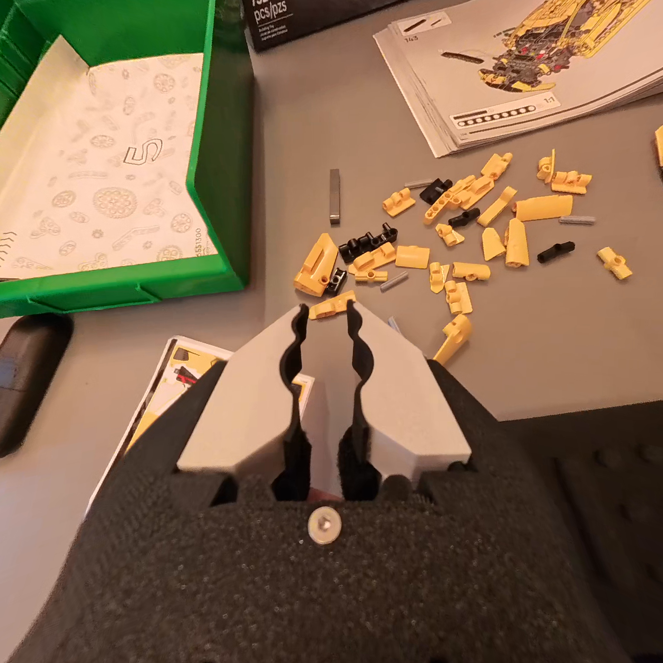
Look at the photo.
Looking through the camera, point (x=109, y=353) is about 0.220 m away.
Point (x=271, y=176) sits 0.260 m from the camera.
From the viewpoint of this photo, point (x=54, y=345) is 0.218 m away.
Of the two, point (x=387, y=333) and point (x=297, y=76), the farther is point (x=297, y=76).
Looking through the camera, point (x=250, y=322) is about 0.216 m away.
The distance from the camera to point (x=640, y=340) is 0.181 m.
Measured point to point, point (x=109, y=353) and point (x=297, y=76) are 0.333 m apart.
